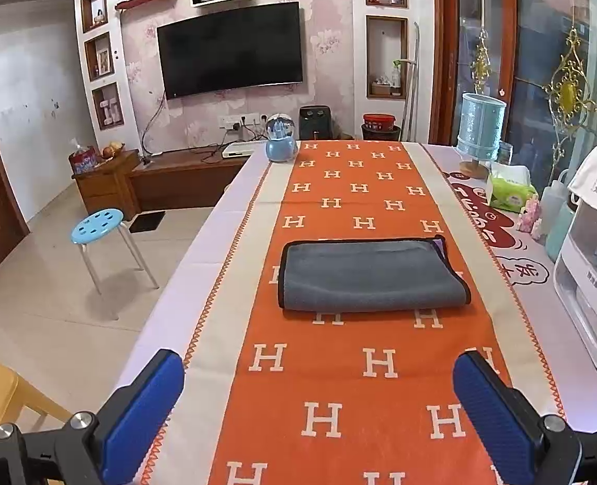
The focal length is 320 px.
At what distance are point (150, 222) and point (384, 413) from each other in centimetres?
237.0

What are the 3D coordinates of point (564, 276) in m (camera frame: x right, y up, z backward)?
(0.487, -0.054, -0.440)

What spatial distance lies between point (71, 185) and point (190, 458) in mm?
4023

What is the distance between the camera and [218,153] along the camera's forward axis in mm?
2348

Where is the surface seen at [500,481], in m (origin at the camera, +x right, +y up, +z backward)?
(0.220, -0.261, -0.227)

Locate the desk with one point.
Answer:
[594,394]

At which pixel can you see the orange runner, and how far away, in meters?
[359, 410], 0.339 meters

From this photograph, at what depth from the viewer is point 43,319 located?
1.53 metres

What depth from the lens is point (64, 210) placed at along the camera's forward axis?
279.7cm

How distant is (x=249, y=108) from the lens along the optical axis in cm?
233.8

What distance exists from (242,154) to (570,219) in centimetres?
207.6

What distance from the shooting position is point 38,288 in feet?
5.86

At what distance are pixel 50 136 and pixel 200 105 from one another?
2087mm

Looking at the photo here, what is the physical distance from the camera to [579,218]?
1.259 ft

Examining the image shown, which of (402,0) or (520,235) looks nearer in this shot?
(520,235)

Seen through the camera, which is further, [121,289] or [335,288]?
[121,289]

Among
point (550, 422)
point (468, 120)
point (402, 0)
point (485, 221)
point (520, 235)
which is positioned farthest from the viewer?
point (402, 0)

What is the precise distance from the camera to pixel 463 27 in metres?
1.22

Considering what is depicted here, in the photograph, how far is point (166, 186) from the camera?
2341 millimetres
